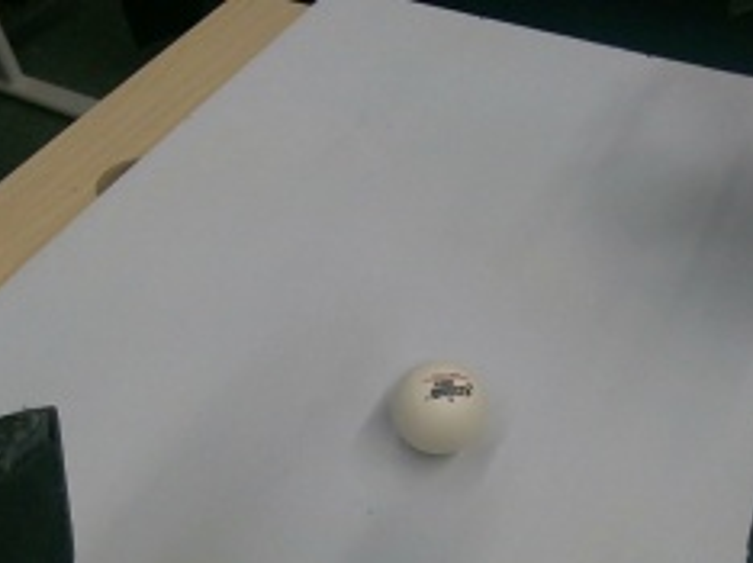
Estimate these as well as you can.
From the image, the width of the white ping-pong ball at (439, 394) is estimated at 3.9cm.
